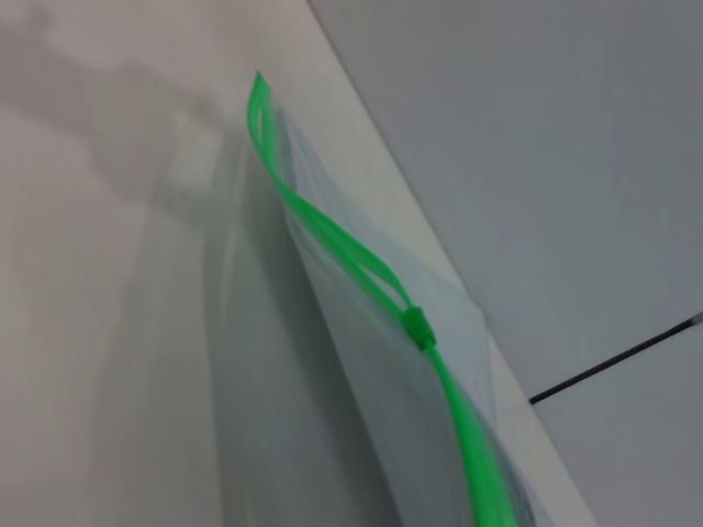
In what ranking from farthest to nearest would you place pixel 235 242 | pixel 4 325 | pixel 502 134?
pixel 502 134 → pixel 235 242 → pixel 4 325

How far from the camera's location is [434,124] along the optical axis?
46.8 centimetres

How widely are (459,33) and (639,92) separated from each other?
0.127 metres

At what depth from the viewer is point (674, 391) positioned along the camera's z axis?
1.273ft

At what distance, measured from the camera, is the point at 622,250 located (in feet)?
1.303

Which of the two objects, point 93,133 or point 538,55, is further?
point 538,55

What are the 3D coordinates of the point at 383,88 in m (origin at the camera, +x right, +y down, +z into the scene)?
(0.018, -0.131, 0.492)

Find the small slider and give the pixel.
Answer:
[416,326]

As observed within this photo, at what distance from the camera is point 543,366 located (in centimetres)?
43.6

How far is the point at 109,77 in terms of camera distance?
0.324 m

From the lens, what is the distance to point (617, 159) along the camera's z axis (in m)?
0.394

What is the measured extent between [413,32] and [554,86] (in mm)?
114

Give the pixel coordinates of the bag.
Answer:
(363, 361)

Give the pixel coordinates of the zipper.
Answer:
[330,236]

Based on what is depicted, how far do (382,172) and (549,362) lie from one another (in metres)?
0.170

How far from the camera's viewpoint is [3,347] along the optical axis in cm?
22.9

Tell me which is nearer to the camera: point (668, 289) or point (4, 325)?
point (4, 325)

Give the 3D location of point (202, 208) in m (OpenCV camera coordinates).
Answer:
(-0.076, -0.028, 0.324)

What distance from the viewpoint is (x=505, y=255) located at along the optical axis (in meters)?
0.445

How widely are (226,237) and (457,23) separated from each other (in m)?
0.233
